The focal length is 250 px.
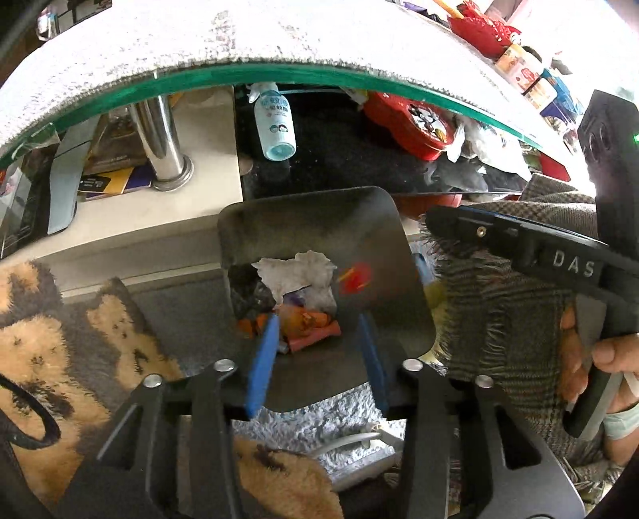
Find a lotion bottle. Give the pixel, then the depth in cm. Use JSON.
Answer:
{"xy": [276, 124], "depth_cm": 24.2}

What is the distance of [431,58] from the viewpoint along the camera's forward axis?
14.6cm

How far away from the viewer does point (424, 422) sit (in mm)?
50

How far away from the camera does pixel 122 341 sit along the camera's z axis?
0.148 metres

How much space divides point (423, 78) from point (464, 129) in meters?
0.328

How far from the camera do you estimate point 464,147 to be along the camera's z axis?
371 mm

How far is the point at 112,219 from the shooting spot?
185 millimetres

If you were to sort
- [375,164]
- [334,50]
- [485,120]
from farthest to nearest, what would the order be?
[375,164] > [485,120] > [334,50]

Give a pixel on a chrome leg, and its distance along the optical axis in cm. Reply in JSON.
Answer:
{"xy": [160, 140], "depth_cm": 16.4}

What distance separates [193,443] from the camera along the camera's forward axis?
41mm

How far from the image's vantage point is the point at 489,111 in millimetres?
139

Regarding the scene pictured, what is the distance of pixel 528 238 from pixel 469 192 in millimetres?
384

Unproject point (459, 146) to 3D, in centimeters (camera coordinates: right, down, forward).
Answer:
(23.0, -18.3, 33.1)

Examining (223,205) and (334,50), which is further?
(223,205)

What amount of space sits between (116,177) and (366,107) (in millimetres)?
364

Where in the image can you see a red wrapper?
(356, 276)

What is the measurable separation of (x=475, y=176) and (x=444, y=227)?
1.276 feet

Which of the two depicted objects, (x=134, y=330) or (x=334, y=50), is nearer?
(x=334, y=50)

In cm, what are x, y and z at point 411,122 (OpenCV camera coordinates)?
(13.4, -19.6, 30.4)

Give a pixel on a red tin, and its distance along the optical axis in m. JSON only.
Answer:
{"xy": [411, 124], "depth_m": 0.304}

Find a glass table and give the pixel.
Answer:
[280,72]

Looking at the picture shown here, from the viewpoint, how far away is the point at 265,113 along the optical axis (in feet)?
0.809

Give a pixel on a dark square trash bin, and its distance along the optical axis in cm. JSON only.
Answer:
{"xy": [304, 224], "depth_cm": 23.1}
